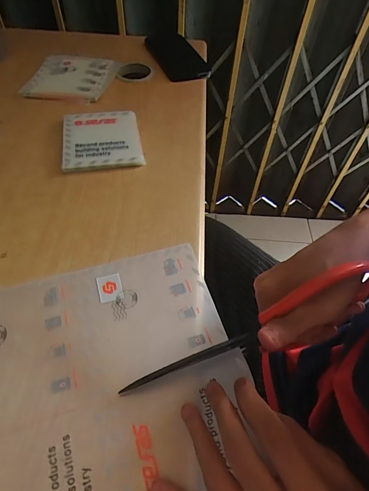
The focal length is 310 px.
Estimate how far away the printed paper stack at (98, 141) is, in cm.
40.6
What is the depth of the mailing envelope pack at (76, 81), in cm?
48.7
